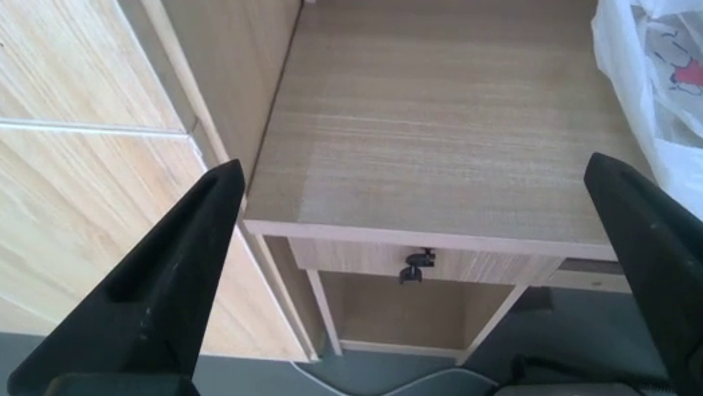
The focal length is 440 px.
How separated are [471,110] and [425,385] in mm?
743

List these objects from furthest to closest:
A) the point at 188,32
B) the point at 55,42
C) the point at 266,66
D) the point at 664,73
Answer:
the point at 664,73 → the point at 266,66 → the point at 188,32 → the point at 55,42

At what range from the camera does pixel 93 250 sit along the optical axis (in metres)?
0.521

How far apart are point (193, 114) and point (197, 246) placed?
244 mm

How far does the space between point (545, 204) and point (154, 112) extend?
0.340 m

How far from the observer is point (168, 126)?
0.310 meters

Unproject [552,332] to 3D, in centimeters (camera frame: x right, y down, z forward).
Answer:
(48.5, 32.5, 104.8)

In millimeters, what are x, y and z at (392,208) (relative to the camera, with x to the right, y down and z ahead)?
(38, 10, 410)

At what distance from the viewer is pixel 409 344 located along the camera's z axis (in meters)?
0.929

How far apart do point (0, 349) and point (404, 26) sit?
4.012 feet

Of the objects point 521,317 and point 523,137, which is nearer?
point 523,137

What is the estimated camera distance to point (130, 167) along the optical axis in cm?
35.7

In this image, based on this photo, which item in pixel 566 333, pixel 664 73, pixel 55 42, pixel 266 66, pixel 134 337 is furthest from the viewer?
pixel 566 333

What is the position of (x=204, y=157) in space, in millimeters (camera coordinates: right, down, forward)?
(-113, -31, 343)

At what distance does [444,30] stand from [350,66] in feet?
0.452

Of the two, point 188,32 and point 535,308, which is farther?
point 535,308

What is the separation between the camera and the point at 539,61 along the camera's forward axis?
0.517 m

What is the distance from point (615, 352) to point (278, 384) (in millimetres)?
793

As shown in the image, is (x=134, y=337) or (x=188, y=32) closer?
(x=134, y=337)

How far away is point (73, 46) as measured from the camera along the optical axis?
0.256 m

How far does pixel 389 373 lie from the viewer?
1.018m

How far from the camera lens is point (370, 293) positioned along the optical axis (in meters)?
0.980

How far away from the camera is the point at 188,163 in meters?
0.345
